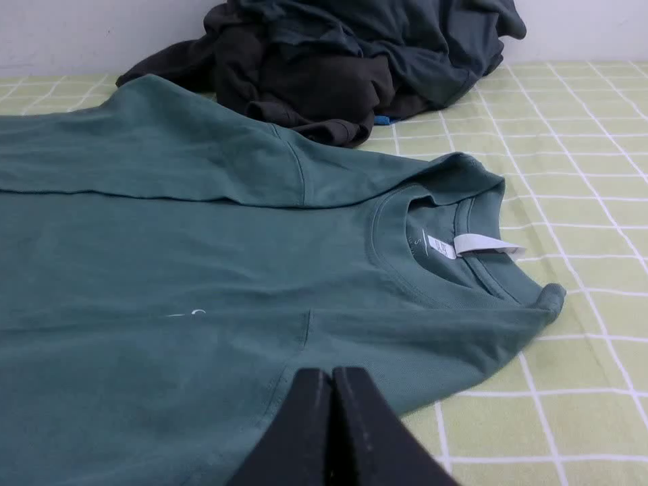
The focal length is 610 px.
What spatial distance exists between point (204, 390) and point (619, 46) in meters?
0.65

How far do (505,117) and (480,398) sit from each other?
1.201ft

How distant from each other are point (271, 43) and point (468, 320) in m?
0.40

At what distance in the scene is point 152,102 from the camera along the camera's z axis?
584 millimetres

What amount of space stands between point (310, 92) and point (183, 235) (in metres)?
0.22

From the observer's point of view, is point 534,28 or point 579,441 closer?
point 579,441

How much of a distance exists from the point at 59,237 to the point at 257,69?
0.28 m

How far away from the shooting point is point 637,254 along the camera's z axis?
411 millimetres

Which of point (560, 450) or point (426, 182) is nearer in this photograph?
point (560, 450)

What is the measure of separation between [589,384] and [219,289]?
218 mm

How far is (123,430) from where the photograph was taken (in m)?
0.29

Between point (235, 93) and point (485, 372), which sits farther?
point (235, 93)

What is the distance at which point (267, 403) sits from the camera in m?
0.30

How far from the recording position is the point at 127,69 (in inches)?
29.62

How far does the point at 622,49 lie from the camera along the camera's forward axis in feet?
2.39

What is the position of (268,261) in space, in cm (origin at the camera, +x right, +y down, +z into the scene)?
(-3.8, 1.3, 41.4)

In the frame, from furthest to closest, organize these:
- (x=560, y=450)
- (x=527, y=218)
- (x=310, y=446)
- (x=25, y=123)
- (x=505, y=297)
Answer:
(x=25, y=123) → (x=527, y=218) → (x=505, y=297) → (x=560, y=450) → (x=310, y=446)

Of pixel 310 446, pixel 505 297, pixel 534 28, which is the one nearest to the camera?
pixel 310 446

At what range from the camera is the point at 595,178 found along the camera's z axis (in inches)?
19.57

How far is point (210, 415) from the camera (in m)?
0.30

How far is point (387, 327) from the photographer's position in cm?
34.5

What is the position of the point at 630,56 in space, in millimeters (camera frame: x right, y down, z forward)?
(358, -218, 732)

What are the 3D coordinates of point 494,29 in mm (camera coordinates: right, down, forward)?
(179, -225, 657)
